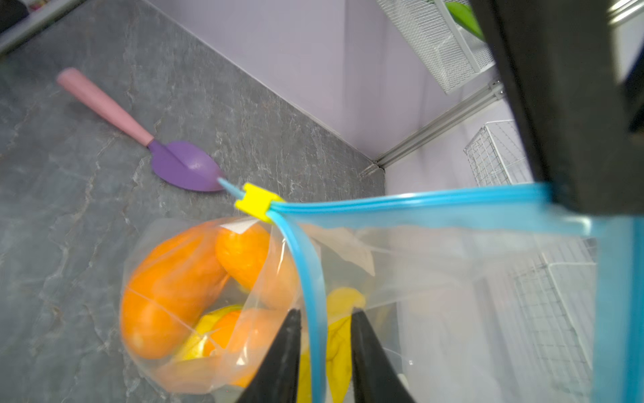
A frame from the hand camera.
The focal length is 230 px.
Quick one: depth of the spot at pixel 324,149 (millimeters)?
584 millimeters.

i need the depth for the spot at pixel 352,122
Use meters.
0.651 meters.

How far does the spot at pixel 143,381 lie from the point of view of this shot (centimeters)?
23.5 centimeters.

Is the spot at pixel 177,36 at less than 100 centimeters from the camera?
Yes.

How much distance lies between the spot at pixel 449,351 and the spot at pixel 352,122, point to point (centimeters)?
55.0 centimeters.

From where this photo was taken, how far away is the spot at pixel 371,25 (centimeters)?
46.7 centimeters.

